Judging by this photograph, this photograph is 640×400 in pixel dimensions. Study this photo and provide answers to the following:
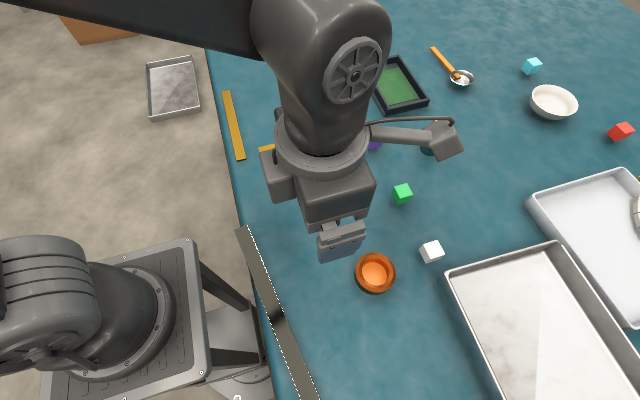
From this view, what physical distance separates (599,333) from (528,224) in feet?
0.64

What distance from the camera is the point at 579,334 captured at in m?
0.47

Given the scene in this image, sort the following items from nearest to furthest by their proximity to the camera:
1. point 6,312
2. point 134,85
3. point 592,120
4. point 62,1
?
point 62,1, point 6,312, point 592,120, point 134,85

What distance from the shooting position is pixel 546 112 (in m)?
0.66

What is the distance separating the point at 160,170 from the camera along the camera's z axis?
5.179ft

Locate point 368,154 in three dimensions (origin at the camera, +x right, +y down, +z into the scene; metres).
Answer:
(0.106, -0.099, 0.641)

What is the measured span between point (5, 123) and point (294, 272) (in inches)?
88.83

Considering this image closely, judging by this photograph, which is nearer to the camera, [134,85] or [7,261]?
[7,261]

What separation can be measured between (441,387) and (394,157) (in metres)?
0.42

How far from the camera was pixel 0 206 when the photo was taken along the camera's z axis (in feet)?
4.83

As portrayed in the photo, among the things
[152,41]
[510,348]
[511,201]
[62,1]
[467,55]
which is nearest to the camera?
[62,1]

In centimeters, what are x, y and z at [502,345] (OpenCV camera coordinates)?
(28.6, 22.8, 46.0)

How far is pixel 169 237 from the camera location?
4.583 ft

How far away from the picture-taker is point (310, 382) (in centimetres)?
43.2

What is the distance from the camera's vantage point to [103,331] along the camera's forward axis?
0.947ft

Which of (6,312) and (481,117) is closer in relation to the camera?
(6,312)

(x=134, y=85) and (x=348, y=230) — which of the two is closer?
(x=348, y=230)

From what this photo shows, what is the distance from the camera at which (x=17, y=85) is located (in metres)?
1.89

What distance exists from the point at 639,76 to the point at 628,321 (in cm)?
69.9

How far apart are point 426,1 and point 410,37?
0.660 ft

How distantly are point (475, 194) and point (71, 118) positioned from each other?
2.19 m

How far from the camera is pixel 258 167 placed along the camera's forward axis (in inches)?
24.56

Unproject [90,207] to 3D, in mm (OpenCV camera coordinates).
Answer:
(-1150, 38, 1471)
